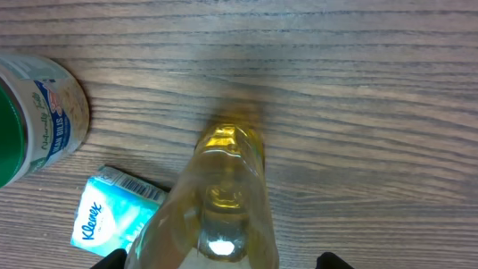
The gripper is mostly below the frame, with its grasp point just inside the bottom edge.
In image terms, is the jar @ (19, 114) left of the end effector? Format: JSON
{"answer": true}
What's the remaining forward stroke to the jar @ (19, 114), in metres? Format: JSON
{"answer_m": 0.051}
